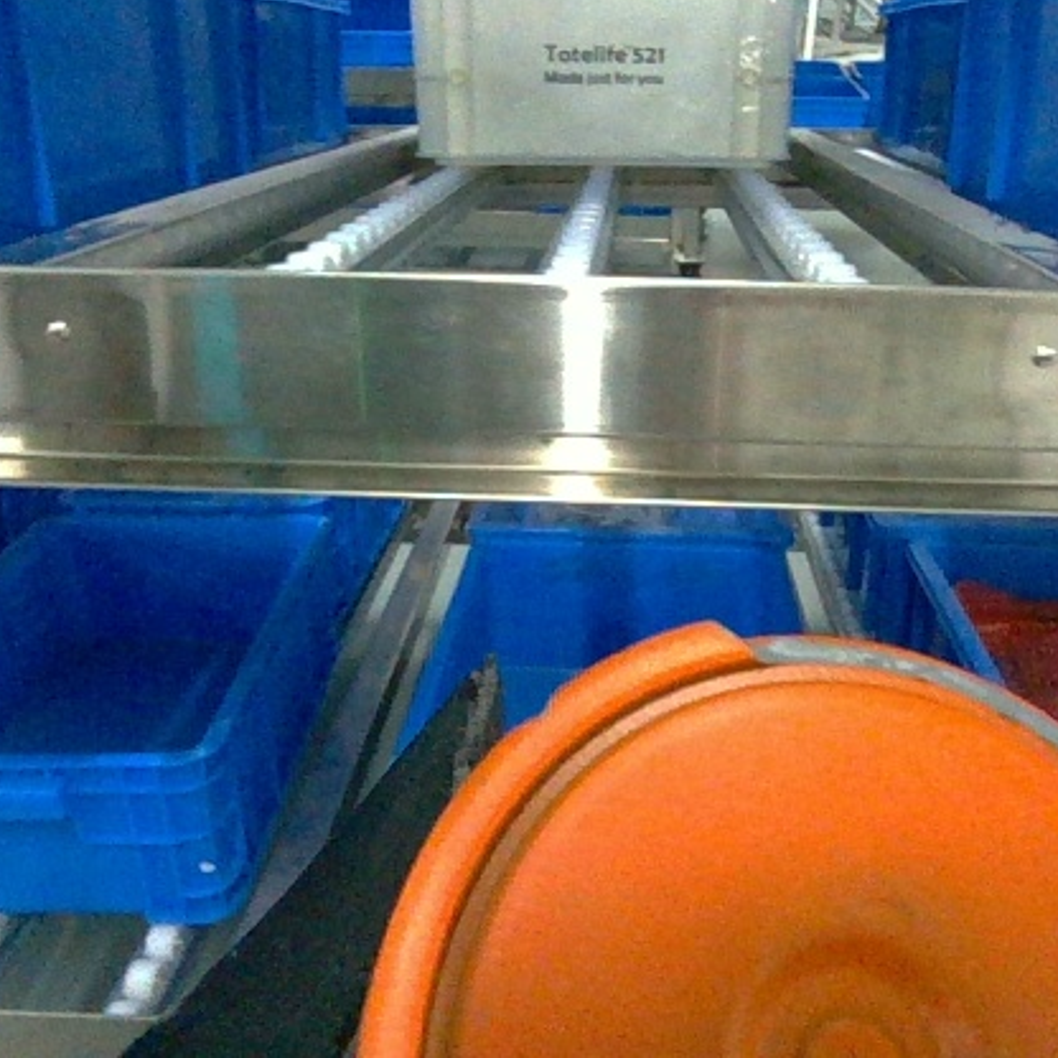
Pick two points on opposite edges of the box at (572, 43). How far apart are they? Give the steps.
True span ~ 36.9 cm
Opposite edges: (417, 42), (795, 46)
Apparent span = sqrt((795 - 417)**2 + (46 - 42)**2) = 378 px
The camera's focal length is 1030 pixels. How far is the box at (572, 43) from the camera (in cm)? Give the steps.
Depth = focal length * true span / apparent span = 1030 * 36.9 / 378 = 100.5 cm
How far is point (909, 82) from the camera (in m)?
1.12
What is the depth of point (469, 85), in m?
1.02
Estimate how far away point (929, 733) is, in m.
0.07
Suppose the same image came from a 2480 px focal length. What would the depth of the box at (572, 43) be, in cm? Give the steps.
Depth = focal length * true span / apparent span = 2480 * 36.9 / 378 = 242.1 cm
